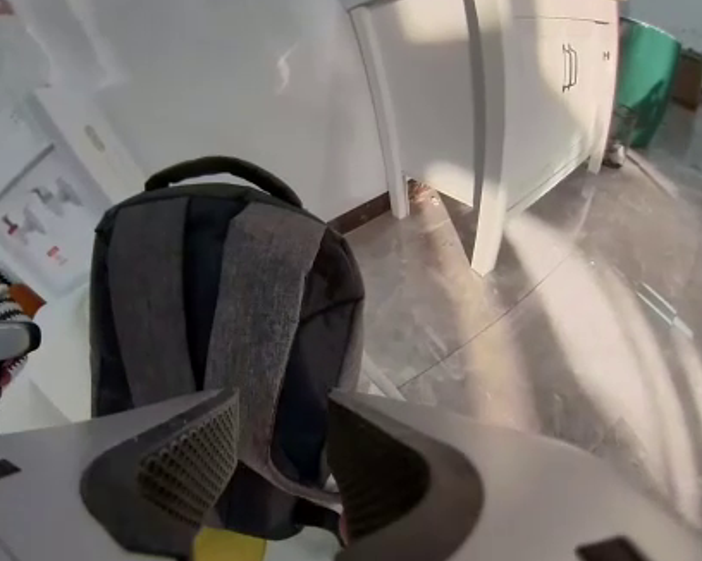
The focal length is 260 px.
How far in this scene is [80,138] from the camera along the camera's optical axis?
0.254 meters

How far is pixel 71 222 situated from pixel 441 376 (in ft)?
3.127

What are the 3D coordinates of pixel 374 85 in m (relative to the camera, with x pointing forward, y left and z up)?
(0.694, -0.102, 0.590)

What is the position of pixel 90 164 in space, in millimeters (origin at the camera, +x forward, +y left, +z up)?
(271, 431, 200)

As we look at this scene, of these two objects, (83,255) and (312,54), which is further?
(312,54)

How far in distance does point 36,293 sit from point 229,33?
0.788 meters

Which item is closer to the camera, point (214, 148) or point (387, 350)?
point (214, 148)

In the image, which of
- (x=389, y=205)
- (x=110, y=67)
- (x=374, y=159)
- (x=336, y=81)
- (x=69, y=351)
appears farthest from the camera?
(x=389, y=205)

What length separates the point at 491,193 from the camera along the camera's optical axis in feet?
2.120

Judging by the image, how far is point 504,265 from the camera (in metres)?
0.913

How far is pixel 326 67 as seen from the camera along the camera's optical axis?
0.621 meters

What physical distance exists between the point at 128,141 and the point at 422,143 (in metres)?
0.842

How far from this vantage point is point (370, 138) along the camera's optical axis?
841mm

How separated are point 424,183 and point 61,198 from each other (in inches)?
38.60

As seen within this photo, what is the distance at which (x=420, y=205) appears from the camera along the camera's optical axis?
1129 millimetres

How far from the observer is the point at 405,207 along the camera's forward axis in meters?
1.062

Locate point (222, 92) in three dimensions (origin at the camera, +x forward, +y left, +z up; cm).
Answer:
(52.2, 30.9, 50.0)

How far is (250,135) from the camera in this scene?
2.075 feet

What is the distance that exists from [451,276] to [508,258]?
0.237 m

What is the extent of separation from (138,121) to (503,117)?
0.860 meters

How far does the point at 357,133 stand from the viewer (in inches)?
31.57

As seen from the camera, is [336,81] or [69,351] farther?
[336,81]

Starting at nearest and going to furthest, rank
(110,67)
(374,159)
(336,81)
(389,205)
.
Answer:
(110,67) < (336,81) < (374,159) < (389,205)
